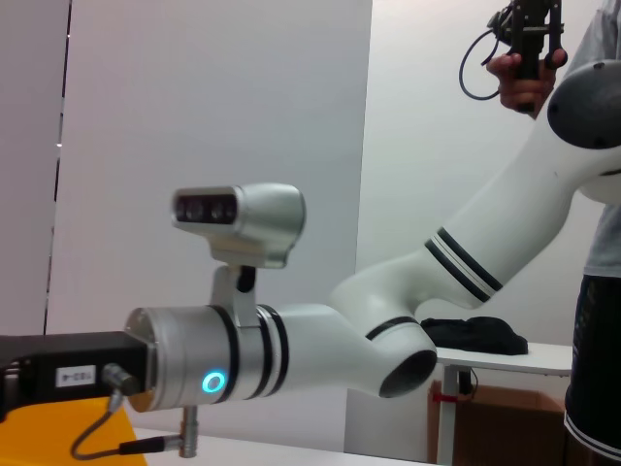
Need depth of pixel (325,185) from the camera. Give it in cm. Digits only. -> 74.2
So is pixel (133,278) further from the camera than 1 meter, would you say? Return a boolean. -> False
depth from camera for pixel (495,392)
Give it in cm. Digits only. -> 225.3
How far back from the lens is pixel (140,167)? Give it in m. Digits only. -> 0.766
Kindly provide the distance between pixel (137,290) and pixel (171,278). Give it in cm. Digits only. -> 4.7
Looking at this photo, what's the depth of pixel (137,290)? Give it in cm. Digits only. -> 76.3
